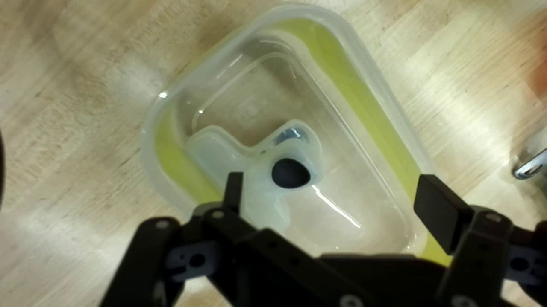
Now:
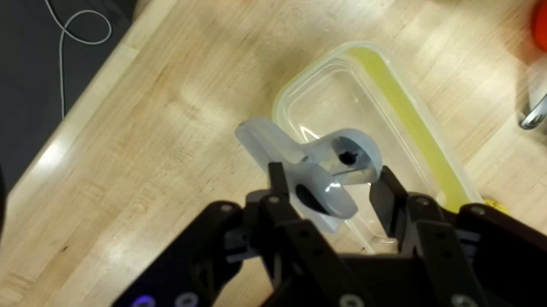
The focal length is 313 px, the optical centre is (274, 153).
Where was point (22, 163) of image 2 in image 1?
out of view
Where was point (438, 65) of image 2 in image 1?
[434, 81]
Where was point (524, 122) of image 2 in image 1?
[519, 170]
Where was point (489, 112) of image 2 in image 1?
[482, 153]
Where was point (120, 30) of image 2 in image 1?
out of view
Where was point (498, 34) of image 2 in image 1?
[515, 51]
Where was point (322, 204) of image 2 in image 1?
moved
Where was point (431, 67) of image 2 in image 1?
[424, 83]
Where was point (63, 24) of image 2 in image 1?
out of view
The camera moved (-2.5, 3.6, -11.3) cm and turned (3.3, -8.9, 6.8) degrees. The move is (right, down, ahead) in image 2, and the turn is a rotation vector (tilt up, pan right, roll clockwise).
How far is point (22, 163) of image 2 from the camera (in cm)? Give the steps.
Match in image 1: out of view, so can't triangulate
Depth: about 130.1 cm
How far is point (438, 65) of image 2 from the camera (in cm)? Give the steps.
Match in image 1: (434, 81)
Lens distortion: small
Corrected for the turn = (434, 81) rotated by (-3.3, 8.9, -6.8) degrees = (488, 71)
Shift in x = 488 - 438 = 50 px
Pixels from centre = 488 - 274 = 214 px
Depth = (focal length * move right - pixels from centre * move ahead) / shift = (313 * (-2.5) - 214 * (-11.3)) / 50 = (-782.5 - (-2418.2)) / 50 = 1635.7 / 50 = 32.7 cm
